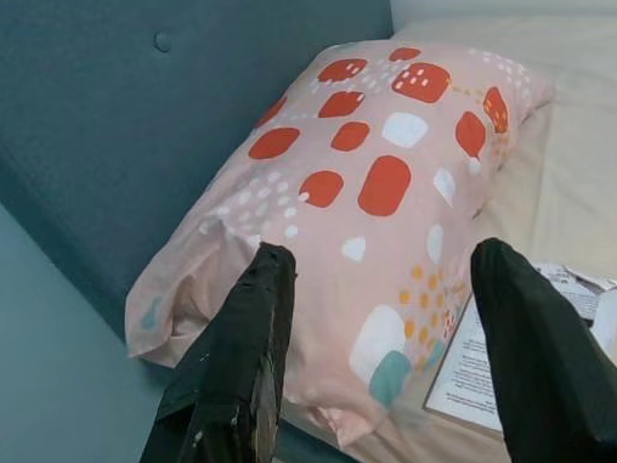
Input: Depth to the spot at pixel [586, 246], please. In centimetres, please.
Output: 56.6 cm from the camera.
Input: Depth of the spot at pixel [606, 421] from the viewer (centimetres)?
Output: That's 6.1 cm.
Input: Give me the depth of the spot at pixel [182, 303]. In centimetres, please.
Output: About 57.0 cm.
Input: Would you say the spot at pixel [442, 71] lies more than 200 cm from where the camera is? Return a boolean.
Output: False
